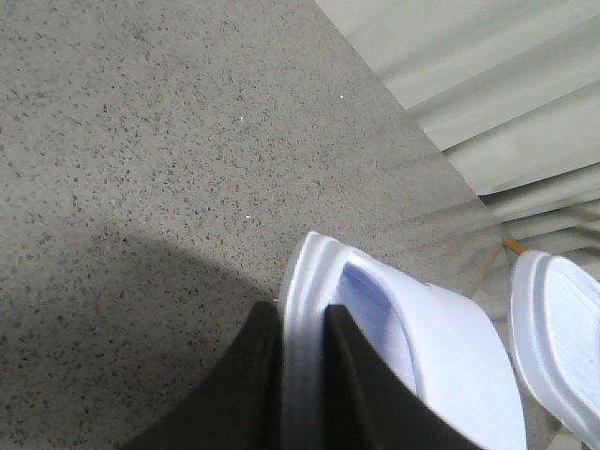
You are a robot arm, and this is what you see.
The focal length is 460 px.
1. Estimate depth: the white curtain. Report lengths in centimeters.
Maybe 66.2 centimeters.
